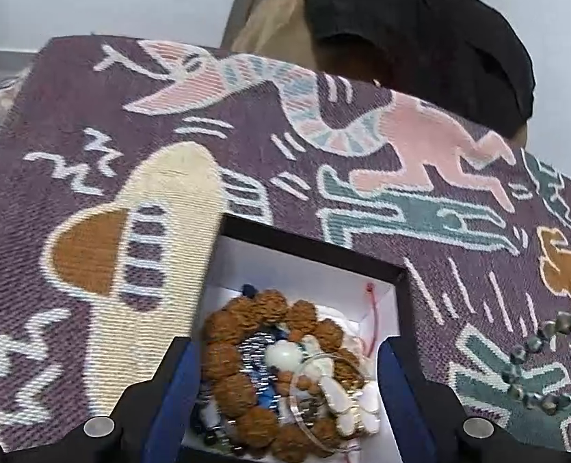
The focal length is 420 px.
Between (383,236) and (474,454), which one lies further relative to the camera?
(383,236)

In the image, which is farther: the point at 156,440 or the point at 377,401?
the point at 377,401

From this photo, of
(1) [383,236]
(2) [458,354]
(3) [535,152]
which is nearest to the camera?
(2) [458,354]

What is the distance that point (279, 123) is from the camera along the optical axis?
38.4cm

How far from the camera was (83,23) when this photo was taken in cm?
138.2

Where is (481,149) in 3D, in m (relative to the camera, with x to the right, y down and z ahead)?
(0.238, -0.100, 0.469)

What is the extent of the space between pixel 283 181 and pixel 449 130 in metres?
0.240

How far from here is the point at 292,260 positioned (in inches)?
8.65

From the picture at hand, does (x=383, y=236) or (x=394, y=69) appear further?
(x=394, y=69)

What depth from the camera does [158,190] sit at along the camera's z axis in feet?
0.908

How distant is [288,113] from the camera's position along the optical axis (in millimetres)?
400

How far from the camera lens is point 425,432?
7.6cm

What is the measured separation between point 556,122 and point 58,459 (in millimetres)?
1381

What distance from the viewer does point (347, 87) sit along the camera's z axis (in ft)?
1.373

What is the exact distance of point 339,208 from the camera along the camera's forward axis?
328 millimetres

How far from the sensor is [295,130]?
0.385 meters

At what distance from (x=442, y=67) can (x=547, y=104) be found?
757 millimetres

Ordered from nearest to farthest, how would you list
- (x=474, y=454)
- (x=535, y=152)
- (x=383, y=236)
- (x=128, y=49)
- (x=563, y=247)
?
1. (x=474, y=454)
2. (x=383, y=236)
3. (x=128, y=49)
4. (x=563, y=247)
5. (x=535, y=152)

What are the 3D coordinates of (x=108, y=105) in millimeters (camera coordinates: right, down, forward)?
(-148, -106, 319)

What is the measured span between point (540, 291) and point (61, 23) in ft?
5.761

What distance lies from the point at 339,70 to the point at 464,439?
597 mm

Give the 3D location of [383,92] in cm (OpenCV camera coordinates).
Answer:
(10.6, -15.0, 42.9)

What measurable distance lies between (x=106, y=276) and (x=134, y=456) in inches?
6.67
